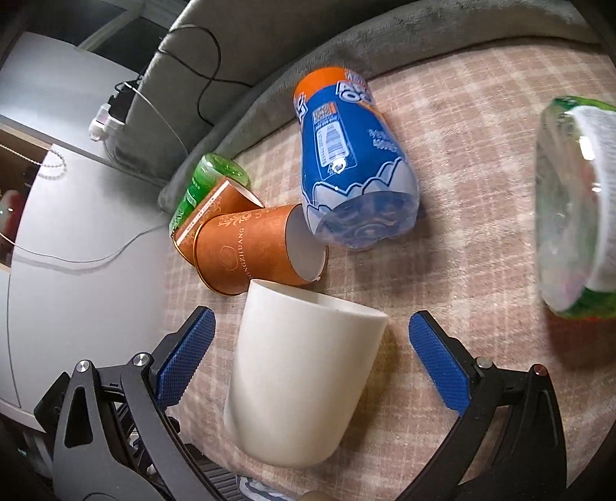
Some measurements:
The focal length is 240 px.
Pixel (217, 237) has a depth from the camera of 16 cm.
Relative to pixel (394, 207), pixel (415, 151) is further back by 4 cm.
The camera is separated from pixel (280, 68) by 22 cm.
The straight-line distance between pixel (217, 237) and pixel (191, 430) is 30 cm.
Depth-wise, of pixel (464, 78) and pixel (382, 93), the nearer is pixel (464, 78).
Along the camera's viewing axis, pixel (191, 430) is 23 cm out.
